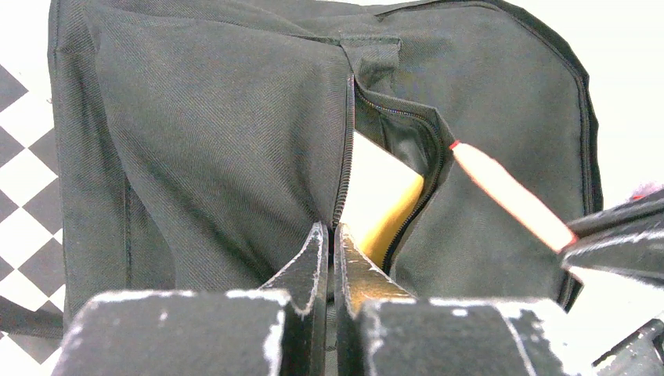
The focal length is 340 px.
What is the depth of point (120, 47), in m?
0.179
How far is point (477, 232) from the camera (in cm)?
27.3
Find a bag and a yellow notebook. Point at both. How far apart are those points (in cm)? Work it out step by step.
Bag: pixel (218, 93), depth: about 16.8 cm
Yellow notebook: pixel (386, 186), depth: about 21.6 cm
Difference across the image: about 10.1 cm
Depth difference = 21.6 - 16.8 = 4.8 cm
Straight-line distance = sqrt(difference across the image^2 + depth difference^2) = sqrt(10.1^2 + 4.8^2) = 11.2 cm
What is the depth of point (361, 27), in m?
0.230
